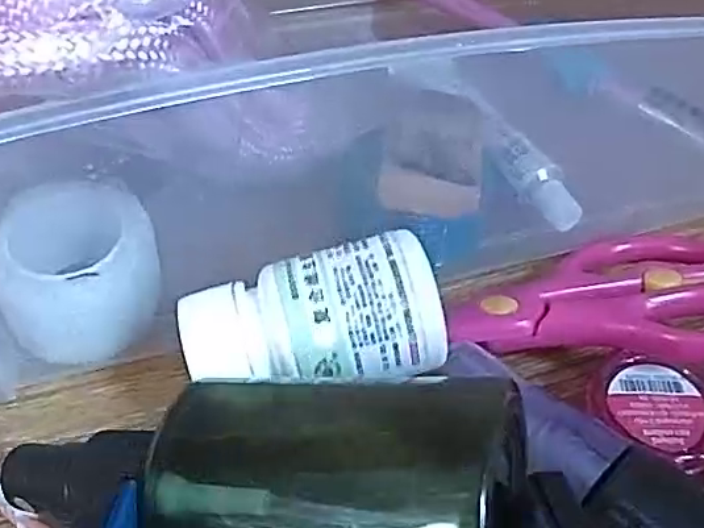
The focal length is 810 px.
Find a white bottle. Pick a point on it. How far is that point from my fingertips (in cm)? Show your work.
Where the fingertips would meet: pixel (332, 500), depth ≈ 13.1 cm
White bottle: pixel (344, 312), depth ≈ 15.3 cm
Forward = object depth - fingertip depth = 15.3 - 13.1 = 2.2 cm
Right of the fingertips ≈ 0.2 cm
Down from the fingertips ≈ -3.0 cm
Straight-line distance = sqrt(forward^2 + right^2 + down^2) = sqrt(2.2^2 + 0.2^2 + (-3.0)^2) = 3.7 cm
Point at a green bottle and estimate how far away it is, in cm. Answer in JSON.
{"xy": [344, 508], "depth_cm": 10.9}
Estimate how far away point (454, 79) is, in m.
0.155
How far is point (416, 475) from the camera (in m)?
0.111
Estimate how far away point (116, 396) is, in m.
0.180
